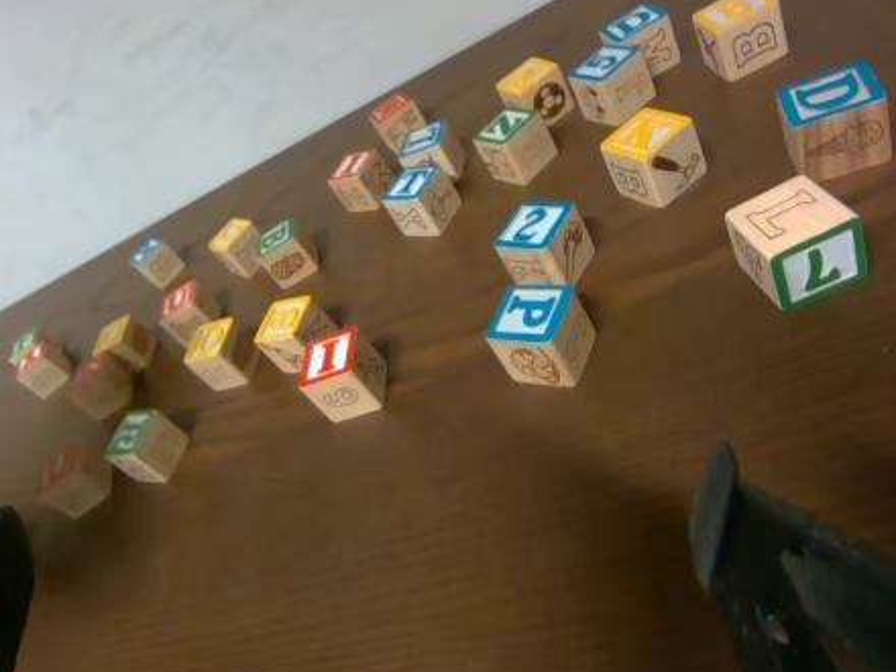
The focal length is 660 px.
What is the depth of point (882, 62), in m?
0.29
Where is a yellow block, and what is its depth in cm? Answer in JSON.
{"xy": [750, 1], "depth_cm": 32.5}
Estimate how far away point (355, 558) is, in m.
0.27
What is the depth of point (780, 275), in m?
0.23
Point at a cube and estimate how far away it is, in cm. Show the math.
Pixel: (654, 159)
Edges: (627, 123), (683, 190)
Size in the image = √((683 - 627)² + (190 - 123)²) = 87 px
Actual size ≈ 4.1 cm
Distance = focal length × actual size / size in the image = 660 × 4.1 / 87 = 31.1 cm
